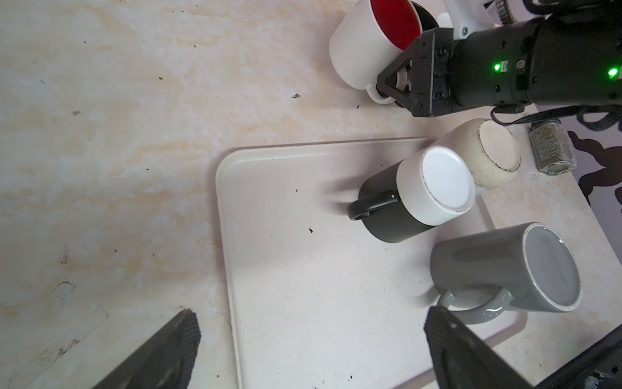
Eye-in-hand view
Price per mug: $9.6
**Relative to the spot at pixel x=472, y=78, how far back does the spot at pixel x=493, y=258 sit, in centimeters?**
around 6.1 centimetres

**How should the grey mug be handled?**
Grip it gently by the handle or body and set it down softly so it doesn't chip.

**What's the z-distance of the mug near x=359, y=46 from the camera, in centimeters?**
around 28.0 centimetres

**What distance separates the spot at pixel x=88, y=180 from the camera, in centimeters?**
around 23.8 centimetres

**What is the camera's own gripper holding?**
Nothing, its jaws are empty.

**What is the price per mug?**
$9.6

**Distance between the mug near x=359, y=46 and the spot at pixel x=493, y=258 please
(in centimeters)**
around 25.6 centimetres

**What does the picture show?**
Several mugs on and around a white tray on a light surface, with a second robot arm reaching in at the top right.

